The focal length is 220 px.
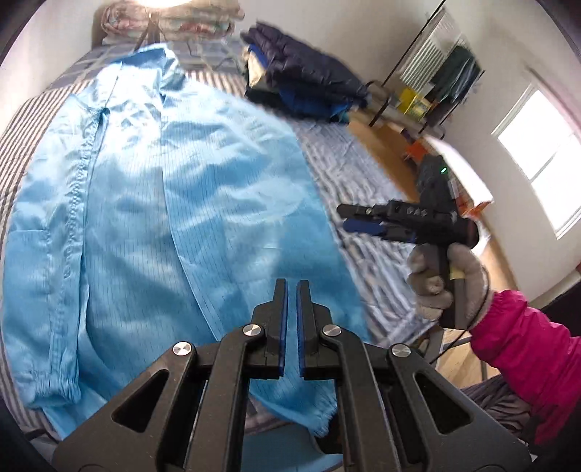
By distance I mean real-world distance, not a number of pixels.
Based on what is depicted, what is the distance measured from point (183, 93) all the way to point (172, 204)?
0.315 metres

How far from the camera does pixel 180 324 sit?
176 millimetres

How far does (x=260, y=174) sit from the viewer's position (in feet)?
1.055

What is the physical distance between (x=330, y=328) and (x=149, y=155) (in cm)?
31.4

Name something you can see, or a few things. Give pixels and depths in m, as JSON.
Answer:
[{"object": "light blue jacket", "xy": [174, 203], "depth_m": 0.239}]

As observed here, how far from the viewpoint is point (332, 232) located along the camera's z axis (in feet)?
1.032

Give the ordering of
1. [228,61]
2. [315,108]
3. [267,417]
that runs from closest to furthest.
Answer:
[267,417] < [315,108] < [228,61]

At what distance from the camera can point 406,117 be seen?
189.1cm

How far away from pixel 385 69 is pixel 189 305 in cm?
246.8

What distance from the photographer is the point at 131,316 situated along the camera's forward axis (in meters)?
0.158

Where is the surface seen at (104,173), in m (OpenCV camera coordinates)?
(-0.244, -0.076, 0.213)

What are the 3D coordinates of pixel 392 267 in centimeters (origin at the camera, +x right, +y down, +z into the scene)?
(16.5, 5.9, 33.3)

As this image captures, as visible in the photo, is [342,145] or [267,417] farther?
[342,145]

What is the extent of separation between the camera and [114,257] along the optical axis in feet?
0.580

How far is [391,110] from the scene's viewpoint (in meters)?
1.778

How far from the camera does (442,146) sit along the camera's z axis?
1495 millimetres

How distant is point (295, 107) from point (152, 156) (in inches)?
12.72

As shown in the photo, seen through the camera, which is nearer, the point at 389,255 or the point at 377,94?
the point at 389,255
